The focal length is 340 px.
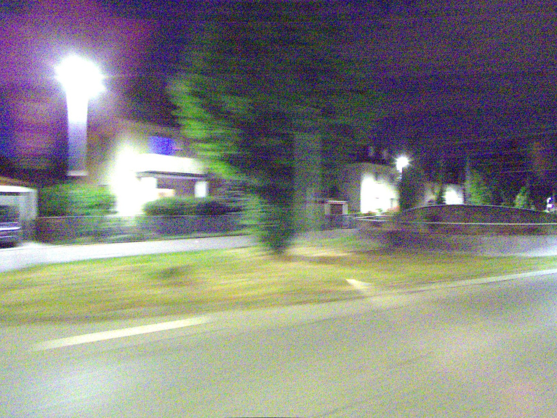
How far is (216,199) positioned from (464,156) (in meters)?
22.3

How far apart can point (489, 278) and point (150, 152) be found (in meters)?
15.7

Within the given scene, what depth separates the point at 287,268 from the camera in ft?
21.9

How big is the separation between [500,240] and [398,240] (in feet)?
9.19

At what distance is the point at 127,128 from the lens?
18.3m

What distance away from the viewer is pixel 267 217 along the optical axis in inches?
360

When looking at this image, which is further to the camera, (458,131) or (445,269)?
(458,131)

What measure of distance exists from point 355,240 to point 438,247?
2704 mm

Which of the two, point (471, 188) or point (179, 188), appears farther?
point (471, 188)

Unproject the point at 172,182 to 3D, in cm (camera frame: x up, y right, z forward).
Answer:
(152, -630, 2022)

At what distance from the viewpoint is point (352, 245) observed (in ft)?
36.4

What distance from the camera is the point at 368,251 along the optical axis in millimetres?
9713

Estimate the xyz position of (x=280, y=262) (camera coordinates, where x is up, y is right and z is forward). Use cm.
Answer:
(-117, 3, 775)

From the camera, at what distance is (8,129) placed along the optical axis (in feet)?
22.8

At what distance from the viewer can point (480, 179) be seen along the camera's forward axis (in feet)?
116

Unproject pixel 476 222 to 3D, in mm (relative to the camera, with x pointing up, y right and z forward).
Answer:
(-462, 6806, 12028)

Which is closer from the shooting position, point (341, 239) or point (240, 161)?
point (240, 161)

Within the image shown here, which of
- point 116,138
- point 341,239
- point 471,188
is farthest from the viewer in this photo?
point 471,188

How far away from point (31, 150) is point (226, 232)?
11005mm

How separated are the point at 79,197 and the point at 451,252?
1455 centimetres

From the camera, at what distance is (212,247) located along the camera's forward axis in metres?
10.1

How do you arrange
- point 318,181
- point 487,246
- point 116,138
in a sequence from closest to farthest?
point 318,181, point 487,246, point 116,138

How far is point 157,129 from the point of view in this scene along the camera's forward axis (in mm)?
19549
